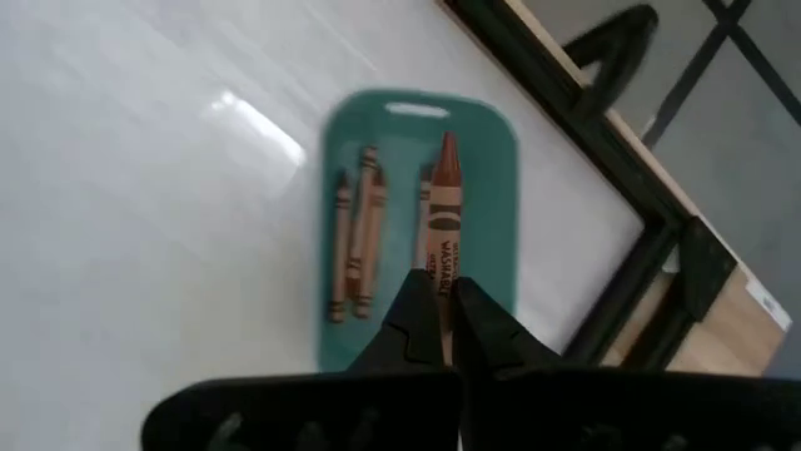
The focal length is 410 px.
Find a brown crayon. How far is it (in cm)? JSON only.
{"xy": [379, 182], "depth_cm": 24.2}
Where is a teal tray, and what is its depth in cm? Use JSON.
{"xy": [398, 120], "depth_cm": 23.6}
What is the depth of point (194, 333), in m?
0.219
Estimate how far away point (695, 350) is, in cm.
28.8
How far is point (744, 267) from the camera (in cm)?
30.2
